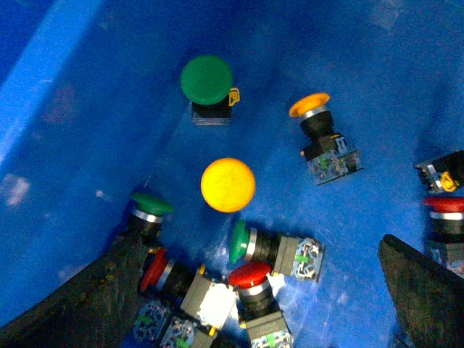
1. Set the gripper width for the yellow button seen at column 228, row 184: how wide is it?
(a) 3.8 centimeters (b) 1.5 centimeters (c) 2.4 centimeters (d) 6.1 centimeters
(a) 3.8 centimeters
2. Give me the range from the camera to the yellow button seen at column 228, row 184.
(a) 49.2 centimeters (b) 77.3 centimeters (c) 31.4 centimeters (d) 20.0 centimeters
(d) 20.0 centimeters
